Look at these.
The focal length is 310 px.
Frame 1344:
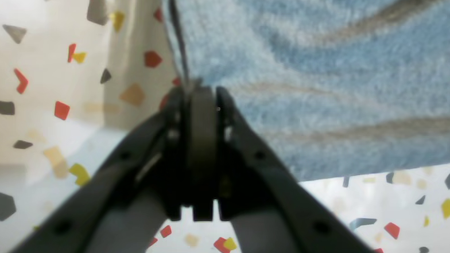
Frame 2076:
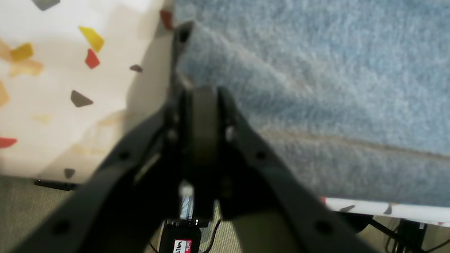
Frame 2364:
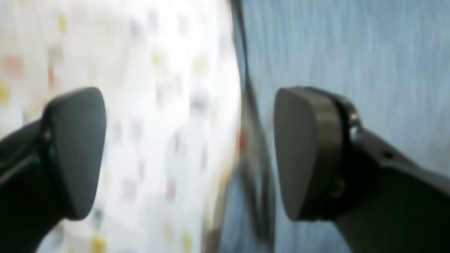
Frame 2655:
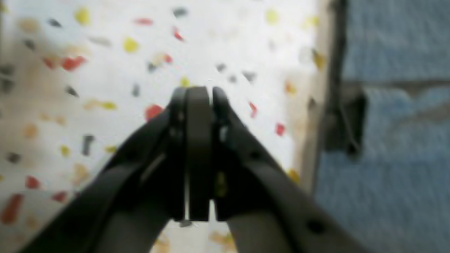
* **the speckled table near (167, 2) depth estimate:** 0.212 m.
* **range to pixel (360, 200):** 0.229 m.
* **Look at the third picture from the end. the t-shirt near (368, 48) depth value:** 0.187 m.
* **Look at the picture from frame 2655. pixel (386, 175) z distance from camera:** 0.230 m.
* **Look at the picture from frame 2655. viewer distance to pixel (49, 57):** 0.199 m.
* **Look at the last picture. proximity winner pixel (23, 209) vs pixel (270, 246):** Pixel (270, 246).
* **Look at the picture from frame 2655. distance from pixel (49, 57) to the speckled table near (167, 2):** 0.089 m.
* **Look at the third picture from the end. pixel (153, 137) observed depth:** 0.092 m.
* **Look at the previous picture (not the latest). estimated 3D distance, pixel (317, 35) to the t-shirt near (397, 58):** 0.055 m.
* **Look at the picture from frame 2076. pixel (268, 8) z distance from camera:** 0.163 m.
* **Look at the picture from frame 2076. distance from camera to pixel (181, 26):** 0.147 m.
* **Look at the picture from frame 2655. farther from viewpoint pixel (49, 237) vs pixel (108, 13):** Pixel (108, 13).
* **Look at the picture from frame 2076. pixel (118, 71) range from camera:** 0.141 m.
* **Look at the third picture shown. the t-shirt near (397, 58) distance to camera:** 0.211 m.
